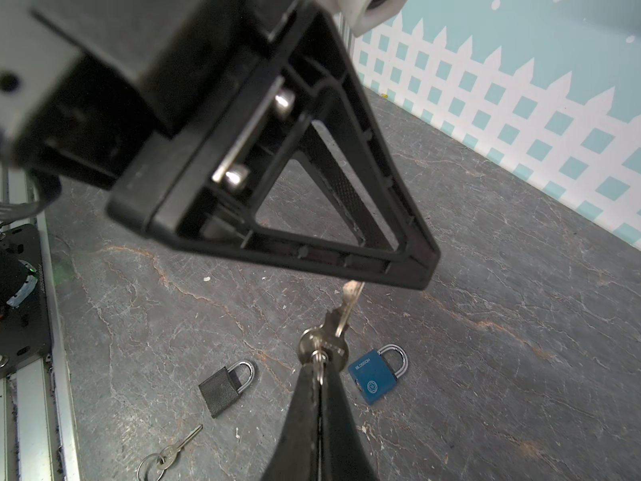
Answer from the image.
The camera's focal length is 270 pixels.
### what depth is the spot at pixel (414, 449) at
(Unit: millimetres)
approx. 257 mm

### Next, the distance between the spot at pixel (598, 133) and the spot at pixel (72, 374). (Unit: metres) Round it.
approx. 0.77 m

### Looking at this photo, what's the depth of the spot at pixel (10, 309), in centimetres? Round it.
approx. 30 cm

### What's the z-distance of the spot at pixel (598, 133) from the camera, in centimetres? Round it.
approx. 43 cm

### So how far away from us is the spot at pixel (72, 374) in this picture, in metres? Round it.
approx. 0.28 m

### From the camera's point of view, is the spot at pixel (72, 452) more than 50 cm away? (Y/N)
N

